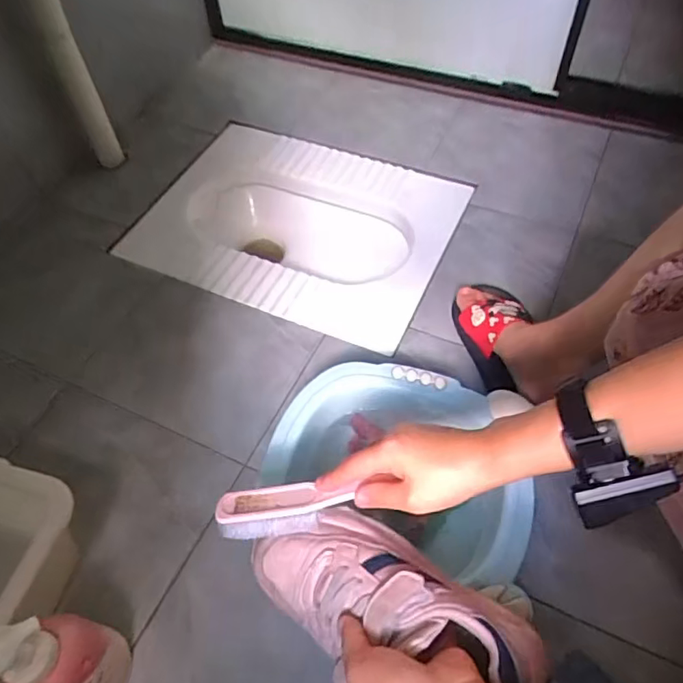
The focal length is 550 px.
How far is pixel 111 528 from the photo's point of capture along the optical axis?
654 mm

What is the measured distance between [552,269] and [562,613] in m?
0.492

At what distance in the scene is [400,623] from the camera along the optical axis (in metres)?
0.377

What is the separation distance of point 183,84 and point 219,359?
625 mm

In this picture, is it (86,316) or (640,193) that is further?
(640,193)

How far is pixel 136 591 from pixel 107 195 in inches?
29.20

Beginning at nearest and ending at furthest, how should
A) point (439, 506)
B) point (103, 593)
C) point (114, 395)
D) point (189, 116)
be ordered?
point (439, 506) < point (103, 593) < point (114, 395) < point (189, 116)

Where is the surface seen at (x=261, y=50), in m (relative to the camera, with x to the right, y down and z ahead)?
(-0.190, -0.689, 1.294)

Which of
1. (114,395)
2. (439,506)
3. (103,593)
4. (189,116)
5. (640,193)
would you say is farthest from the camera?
(189,116)

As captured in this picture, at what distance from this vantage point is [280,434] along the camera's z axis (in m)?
0.636

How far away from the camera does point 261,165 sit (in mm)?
1107

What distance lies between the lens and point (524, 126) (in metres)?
1.049

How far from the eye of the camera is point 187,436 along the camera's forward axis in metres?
0.760

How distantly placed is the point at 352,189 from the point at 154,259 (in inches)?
16.25

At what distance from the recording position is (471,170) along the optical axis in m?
1.052

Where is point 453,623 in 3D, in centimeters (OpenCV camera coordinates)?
(7.8, 19.5, 38.0)

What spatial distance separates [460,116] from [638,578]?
2.815ft

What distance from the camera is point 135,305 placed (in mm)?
862

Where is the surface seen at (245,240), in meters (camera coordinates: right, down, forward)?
(-0.204, -0.214, 1.159)

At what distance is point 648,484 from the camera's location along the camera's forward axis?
37.9 cm

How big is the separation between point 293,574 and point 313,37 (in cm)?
123.0

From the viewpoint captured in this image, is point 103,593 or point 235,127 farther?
point 235,127

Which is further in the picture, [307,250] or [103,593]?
[307,250]
